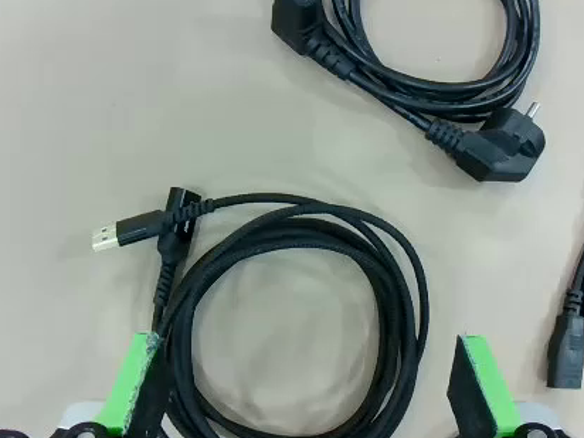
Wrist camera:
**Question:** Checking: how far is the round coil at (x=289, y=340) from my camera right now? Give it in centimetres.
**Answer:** approx. 25.1 cm

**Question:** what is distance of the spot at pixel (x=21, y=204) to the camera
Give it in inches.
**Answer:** approx. 9.2 in

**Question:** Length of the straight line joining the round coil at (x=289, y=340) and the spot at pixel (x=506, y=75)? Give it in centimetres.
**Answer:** approx. 19.4 cm

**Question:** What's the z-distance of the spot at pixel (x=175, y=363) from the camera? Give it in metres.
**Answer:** approx. 0.227 m

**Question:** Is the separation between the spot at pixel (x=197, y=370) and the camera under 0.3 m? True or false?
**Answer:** true

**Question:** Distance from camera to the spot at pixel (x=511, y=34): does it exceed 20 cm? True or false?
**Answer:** true

